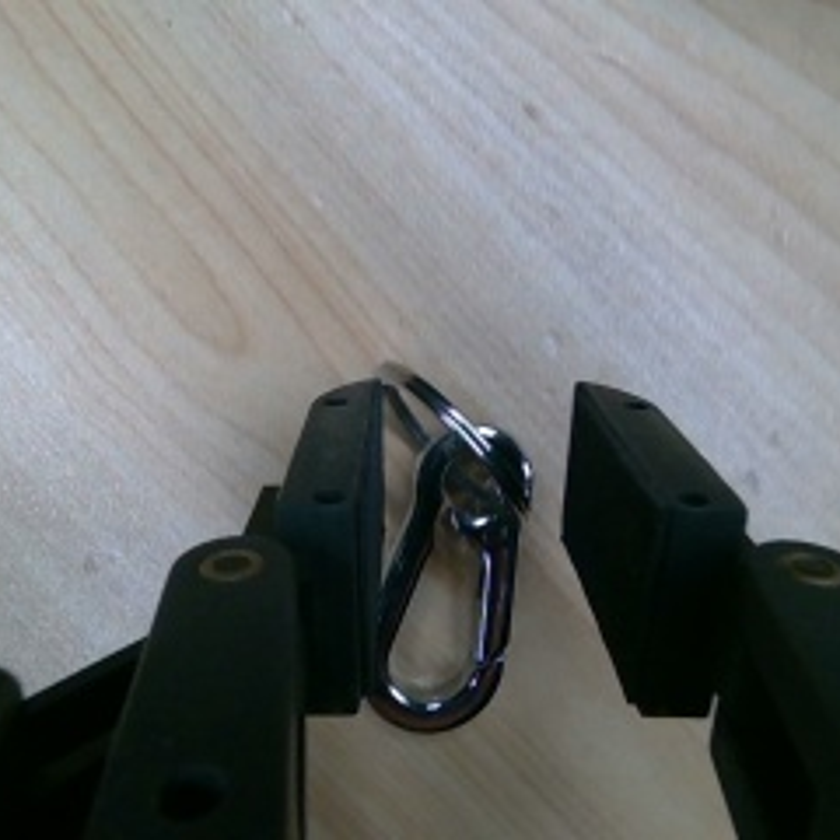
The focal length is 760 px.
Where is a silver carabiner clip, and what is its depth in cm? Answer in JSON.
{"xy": [474, 477], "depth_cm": 12.0}
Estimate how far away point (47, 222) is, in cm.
11.6
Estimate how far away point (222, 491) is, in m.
0.12
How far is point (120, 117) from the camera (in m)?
0.12
